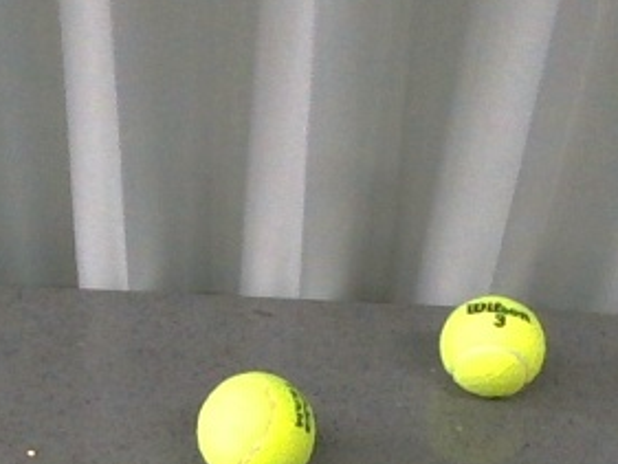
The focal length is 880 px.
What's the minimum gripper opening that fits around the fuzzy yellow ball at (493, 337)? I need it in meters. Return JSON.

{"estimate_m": 0.067}

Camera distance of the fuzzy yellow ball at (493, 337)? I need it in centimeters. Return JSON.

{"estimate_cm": 57.3}

